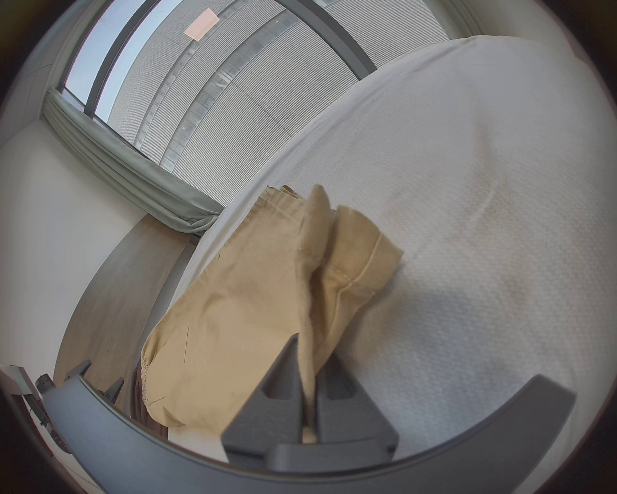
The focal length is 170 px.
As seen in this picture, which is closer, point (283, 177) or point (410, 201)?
point (410, 201)

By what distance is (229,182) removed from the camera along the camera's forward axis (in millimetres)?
1065

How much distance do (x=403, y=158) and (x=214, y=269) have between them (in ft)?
0.84

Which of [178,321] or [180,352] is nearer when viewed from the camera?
[180,352]

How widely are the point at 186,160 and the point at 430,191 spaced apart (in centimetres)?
135.4

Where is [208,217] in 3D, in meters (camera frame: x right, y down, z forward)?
(-0.718, -0.217, 1.083)

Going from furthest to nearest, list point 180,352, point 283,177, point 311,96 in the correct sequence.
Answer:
point 311,96 > point 283,177 > point 180,352

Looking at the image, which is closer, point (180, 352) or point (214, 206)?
point (180, 352)

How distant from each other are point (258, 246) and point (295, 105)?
1.07 metres

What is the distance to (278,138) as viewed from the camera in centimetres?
93.1

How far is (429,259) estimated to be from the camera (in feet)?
0.20

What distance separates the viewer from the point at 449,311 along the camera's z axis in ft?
0.15

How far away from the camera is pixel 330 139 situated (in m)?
0.25

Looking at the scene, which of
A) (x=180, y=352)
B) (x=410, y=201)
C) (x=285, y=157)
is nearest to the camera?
(x=410, y=201)

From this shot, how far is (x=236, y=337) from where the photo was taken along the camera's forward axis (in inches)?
4.79

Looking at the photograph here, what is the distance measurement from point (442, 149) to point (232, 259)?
23.2 centimetres

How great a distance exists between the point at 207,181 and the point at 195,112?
47.8cm

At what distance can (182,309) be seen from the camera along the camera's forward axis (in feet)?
0.75

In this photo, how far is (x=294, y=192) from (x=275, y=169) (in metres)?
0.28

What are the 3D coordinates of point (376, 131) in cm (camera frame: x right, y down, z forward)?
(7.7, -13.0, 15.5)

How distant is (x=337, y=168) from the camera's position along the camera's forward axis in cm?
16.8

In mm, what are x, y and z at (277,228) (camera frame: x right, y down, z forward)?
(-30, -20, 168)

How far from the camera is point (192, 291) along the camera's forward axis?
231 mm
